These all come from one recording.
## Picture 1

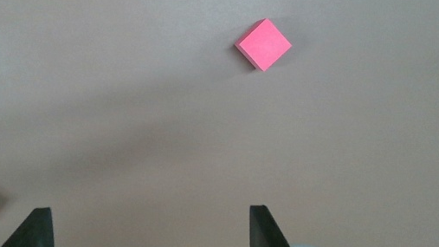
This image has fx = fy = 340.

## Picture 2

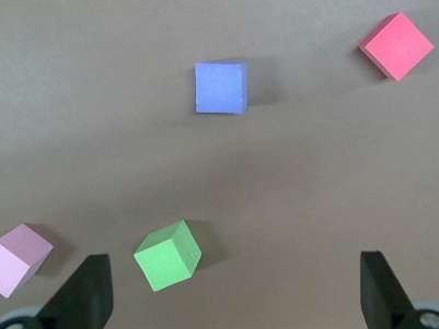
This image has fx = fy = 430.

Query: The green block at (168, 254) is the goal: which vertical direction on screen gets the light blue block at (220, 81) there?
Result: down
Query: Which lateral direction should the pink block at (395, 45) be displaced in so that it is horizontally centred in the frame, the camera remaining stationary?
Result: left
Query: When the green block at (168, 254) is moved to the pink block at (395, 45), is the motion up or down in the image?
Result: up
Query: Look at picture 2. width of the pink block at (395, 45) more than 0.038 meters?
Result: Yes.
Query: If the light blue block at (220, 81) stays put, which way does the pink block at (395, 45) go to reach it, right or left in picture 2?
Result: left
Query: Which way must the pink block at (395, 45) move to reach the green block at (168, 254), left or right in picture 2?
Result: left
